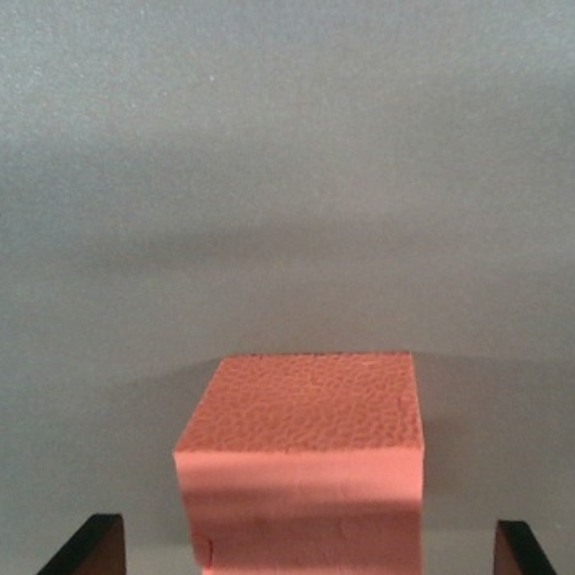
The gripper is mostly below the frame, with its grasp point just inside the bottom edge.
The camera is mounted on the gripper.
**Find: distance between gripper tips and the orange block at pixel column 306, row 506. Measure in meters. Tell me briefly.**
My estimate: 0.025 m.

